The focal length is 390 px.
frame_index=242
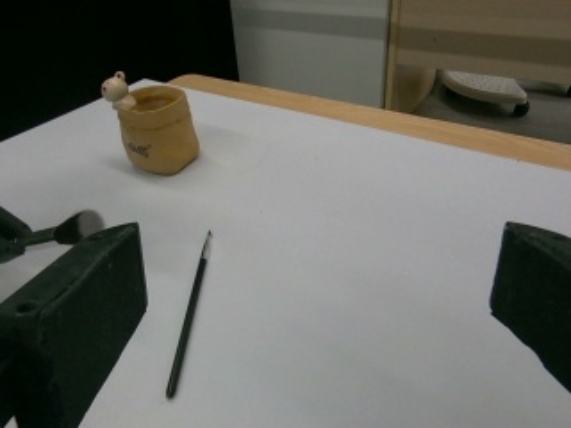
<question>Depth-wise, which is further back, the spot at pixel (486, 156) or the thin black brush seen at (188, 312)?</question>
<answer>the spot at pixel (486, 156)</answer>
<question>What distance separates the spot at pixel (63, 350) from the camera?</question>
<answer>6.0 centimetres</answer>
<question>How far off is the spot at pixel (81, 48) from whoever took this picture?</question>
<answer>107.7 centimetres</answer>
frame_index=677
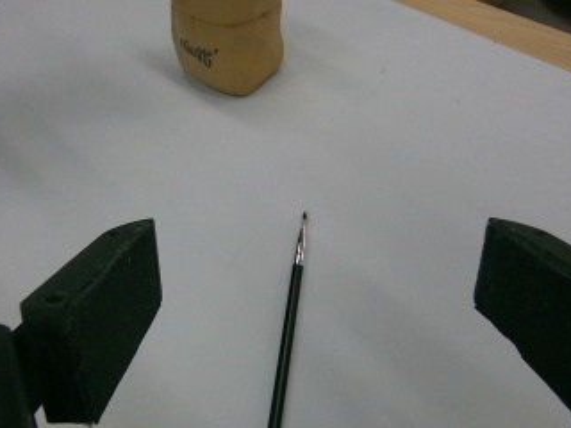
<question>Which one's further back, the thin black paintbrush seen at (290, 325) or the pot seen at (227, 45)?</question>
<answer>the pot</answer>
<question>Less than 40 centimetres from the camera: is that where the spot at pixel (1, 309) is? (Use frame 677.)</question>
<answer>yep</answer>
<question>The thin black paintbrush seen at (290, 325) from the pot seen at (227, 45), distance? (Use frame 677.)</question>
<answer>18.6 centimetres</answer>
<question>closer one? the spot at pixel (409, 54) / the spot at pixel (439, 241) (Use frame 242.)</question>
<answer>the spot at pixel (439, 241)</answer>
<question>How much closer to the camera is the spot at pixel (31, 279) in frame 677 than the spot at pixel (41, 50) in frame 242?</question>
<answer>78.6 centimetres</answer>
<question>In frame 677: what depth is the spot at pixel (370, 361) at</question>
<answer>18.5 centimetres</answer>
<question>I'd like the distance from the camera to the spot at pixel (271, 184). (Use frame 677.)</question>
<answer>24.6 centimetres</answer>
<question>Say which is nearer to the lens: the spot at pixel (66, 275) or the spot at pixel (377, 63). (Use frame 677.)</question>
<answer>the spot at pixel (66, 275)</answer>
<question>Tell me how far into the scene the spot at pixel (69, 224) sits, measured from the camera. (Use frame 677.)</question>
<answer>23.1 centimetres</answer>
